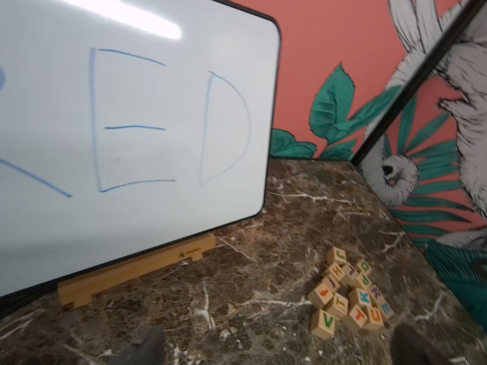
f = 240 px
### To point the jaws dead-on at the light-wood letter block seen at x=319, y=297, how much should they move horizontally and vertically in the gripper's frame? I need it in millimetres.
right: 81, down: 250

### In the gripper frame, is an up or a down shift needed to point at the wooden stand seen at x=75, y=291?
down

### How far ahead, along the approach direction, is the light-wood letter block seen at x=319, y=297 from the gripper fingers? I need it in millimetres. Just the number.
248

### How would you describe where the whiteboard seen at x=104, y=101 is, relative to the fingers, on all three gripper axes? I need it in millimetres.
left: 171, up: 61, forward: 197

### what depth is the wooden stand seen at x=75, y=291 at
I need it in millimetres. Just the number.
269

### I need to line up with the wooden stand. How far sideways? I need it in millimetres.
left: 221

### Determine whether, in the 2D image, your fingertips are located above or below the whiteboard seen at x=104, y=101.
below

